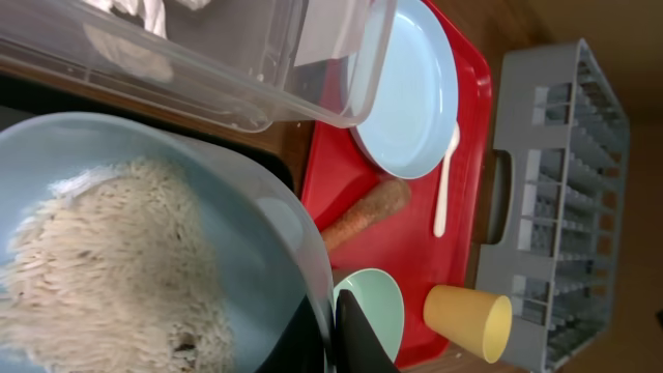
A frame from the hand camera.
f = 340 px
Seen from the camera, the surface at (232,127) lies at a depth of 9.5 inches.
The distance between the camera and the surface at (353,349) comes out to 2.4 inches.
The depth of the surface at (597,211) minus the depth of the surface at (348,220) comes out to 15.7 inches.
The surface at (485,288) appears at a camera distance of 20.2 inches.
